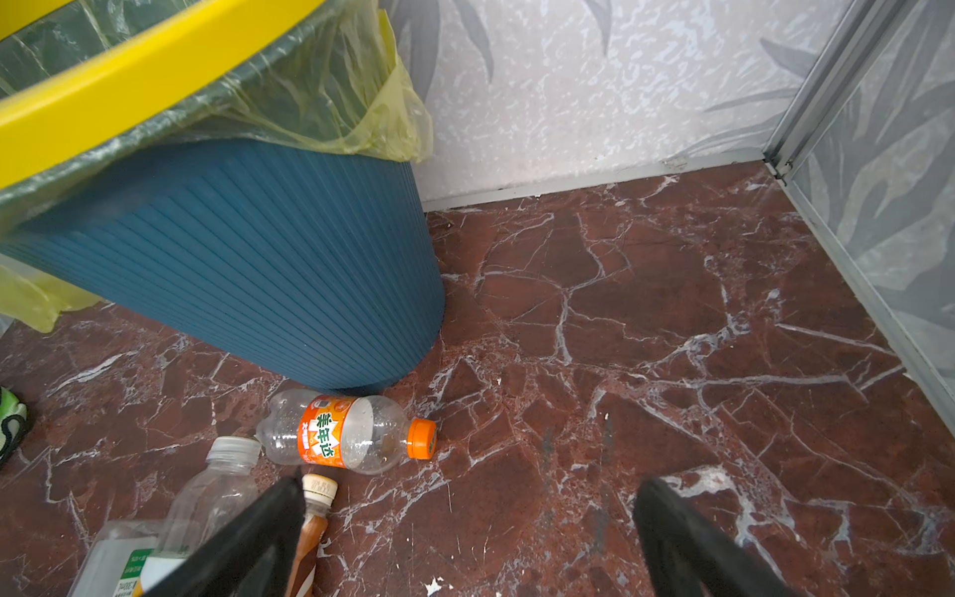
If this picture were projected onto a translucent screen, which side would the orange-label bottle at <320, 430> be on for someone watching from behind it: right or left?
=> right
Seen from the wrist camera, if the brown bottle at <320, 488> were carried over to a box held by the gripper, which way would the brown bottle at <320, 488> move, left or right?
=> right
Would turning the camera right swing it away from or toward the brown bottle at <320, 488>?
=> away from
